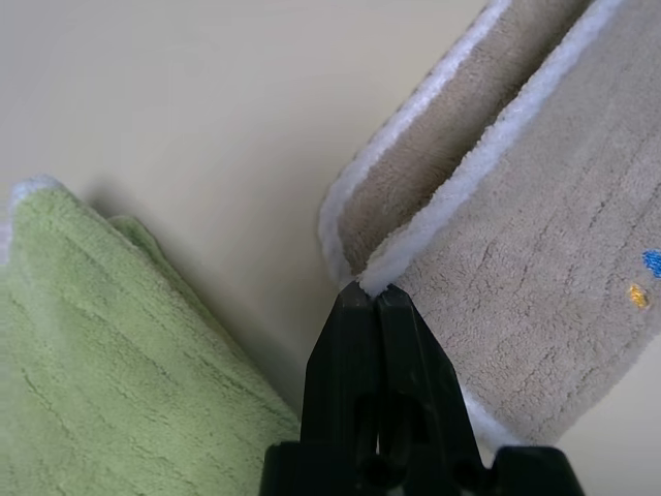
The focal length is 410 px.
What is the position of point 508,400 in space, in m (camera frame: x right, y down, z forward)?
(0.067, 0.055, 0.151)

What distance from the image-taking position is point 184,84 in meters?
0.22

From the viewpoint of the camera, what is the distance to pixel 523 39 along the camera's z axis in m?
0.18

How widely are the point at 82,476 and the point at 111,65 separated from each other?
0.688 feet

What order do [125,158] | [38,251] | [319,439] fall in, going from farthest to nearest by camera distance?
[125,158]
[38,251]
[319,439]

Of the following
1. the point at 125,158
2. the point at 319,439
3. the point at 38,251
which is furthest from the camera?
the point at 125,158

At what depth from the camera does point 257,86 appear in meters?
0.21

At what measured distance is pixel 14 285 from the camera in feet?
0.53

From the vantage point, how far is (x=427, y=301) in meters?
0.16

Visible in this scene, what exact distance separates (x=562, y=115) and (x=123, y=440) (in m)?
0.22

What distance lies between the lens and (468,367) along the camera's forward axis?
0.15 m

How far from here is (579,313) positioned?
0.16 m

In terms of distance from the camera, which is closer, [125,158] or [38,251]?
[38,251]

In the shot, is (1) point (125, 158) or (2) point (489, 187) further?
(1) point (125, 158)

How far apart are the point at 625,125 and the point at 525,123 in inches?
1.66

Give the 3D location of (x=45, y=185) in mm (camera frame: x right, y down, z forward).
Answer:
(-104, -25, 148)

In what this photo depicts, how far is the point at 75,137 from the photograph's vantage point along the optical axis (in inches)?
9.00

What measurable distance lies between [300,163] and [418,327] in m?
0.13

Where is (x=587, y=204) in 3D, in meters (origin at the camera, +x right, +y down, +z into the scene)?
(0.098, -0.019, 0.154)

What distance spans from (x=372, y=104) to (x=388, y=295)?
121 mm

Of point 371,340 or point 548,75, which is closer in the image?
point 371,340

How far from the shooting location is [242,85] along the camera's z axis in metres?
0.21

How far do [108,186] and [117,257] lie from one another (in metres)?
0.08
